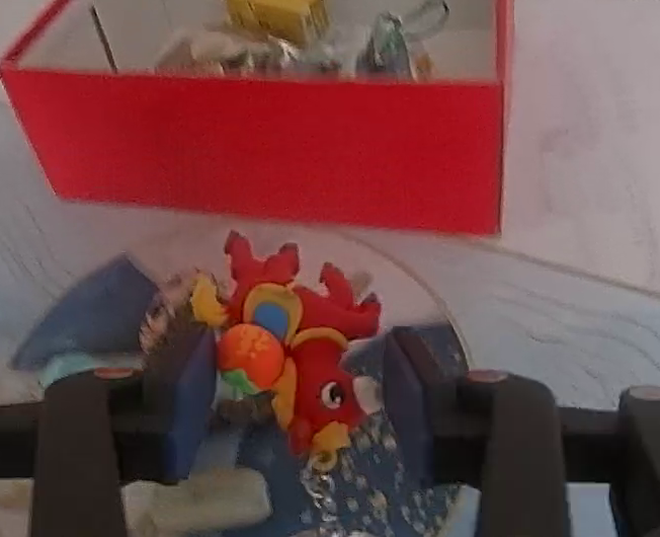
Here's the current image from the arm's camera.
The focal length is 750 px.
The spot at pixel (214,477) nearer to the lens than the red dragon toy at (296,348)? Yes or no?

no

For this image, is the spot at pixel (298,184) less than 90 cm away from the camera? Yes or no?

yes

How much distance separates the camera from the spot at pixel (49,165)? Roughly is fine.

0.44 m

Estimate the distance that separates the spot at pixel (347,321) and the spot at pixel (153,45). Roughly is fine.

0.47 m

